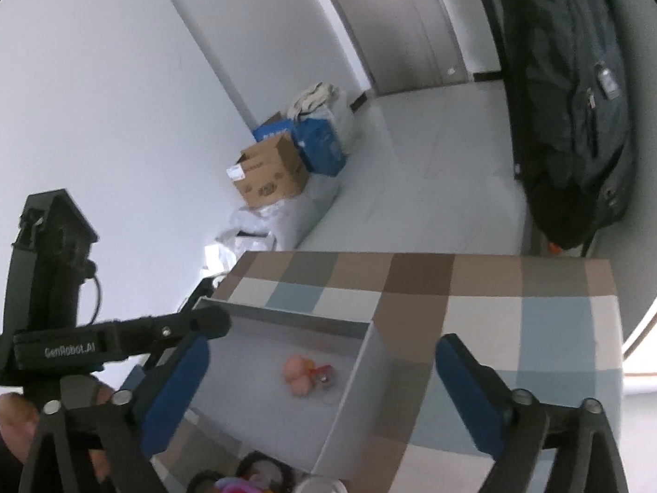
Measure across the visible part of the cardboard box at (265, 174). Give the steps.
Real size ~ 29.4 cm
Endpoints: (237, 189), (300, 157)
Size in pixels = sqrt((300 - 237)**2 + (189 - 157)**2) = 71 px
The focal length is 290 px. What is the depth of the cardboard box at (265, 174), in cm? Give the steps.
Distance from the camera = focal length * real size / size in pixels = 290 * 29.4 / 71 = 120.1 cm
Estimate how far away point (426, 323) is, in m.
0.22
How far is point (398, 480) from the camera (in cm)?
13.7
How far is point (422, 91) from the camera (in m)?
1.96
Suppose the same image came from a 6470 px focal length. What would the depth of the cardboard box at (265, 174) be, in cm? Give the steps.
Distance from the camera = focal length * real size / size in pixels = 6470 * 29.4 / 71 = 2679.1 cm
